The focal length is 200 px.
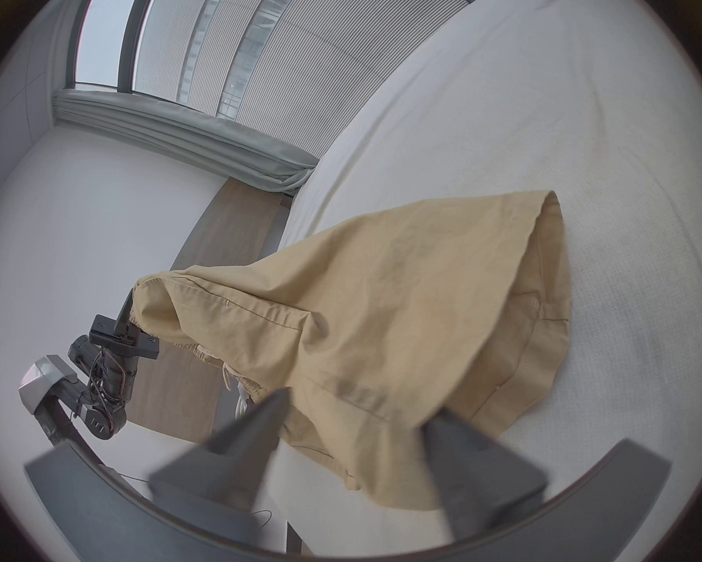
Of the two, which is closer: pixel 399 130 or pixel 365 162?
pixel 399 130

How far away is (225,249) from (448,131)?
1.066 m

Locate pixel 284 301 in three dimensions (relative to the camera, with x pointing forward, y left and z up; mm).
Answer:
(214, 73, -23)

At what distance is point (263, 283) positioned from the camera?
21.2cm

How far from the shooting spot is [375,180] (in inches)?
13.64

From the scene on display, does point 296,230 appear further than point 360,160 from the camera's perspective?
Yes

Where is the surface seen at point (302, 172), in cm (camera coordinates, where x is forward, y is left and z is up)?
(114.9, 30.1, 67.2)

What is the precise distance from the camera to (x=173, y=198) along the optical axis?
0.898 meters

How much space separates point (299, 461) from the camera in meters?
0.239

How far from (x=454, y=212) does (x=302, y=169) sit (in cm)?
125.3

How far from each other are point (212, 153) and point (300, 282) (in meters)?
1.315

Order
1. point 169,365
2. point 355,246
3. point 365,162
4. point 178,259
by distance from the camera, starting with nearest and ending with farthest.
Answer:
point 355,246 < point 365,162 < point 169,365 < point 178,259

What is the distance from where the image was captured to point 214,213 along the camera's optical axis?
0.967m

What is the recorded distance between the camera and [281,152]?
1.042 metres

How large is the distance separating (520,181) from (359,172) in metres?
0.373

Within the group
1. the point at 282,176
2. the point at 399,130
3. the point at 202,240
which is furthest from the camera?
the point at 282,176

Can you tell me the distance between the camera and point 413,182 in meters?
0.250

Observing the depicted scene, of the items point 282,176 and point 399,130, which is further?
point 282,176

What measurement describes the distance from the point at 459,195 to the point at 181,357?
1.021 metres

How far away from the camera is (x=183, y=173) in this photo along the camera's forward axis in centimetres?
98.5

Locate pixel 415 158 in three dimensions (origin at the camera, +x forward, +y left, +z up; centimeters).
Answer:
(26.4, -9.6, 18.1)

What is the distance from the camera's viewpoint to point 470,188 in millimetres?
169

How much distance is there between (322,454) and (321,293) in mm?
197
